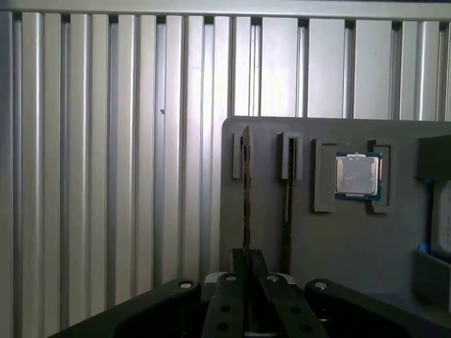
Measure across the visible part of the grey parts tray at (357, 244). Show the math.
Actual size ≈ 17.2 cm
Edge pixels: (221, 206), (429, 214)
Size in the image = √((429 - 221)² + (214 - 206)²) = 208 px
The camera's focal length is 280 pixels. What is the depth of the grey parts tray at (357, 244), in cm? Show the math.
Distance from the camera = focal length × actual size / size in the image = 280 × 17.2 / 208 = 23.2 cm
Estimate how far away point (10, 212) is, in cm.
23.2
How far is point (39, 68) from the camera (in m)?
0.229
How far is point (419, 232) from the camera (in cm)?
22.8
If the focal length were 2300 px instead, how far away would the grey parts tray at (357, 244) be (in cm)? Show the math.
Distance from the camera = focal length × actual size / size in the image = 2300 × 17.2 / 208 = 190.2 cm
